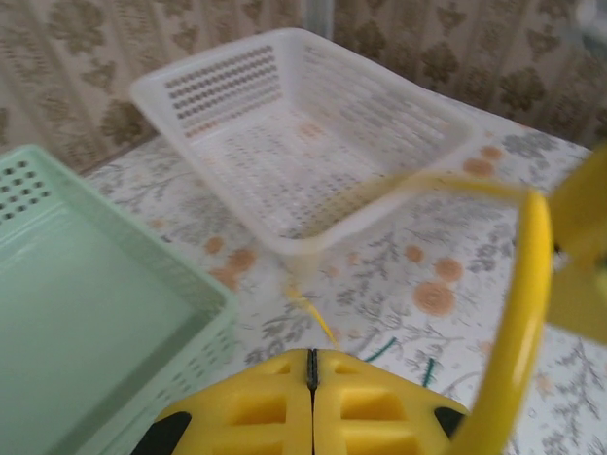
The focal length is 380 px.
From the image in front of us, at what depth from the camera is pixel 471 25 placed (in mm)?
573

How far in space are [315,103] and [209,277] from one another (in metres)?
0.357

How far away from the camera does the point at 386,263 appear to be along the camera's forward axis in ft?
1.322

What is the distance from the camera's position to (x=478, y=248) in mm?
412

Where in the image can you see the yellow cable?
(524, 288)

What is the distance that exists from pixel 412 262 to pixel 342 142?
211 mm

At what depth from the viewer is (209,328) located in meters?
0.273

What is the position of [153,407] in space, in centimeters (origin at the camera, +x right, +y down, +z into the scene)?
(-10.7, 12.9, 26.8)

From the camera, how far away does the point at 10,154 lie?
410mm

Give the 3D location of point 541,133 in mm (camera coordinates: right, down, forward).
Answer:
(342, -135, 540)

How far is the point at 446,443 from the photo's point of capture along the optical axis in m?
0.053

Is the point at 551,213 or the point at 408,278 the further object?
the point at 408,278

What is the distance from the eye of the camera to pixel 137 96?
44.2cm

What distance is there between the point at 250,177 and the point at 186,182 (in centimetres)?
8.5

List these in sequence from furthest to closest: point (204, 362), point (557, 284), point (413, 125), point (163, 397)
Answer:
1. point (413, 125)
2. point (204, 362)
3. point (163, 397)
4. point (557, 284)

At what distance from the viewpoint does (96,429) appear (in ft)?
0.993

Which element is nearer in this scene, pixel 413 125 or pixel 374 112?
pixel 413 125

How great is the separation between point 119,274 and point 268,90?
0.341 m
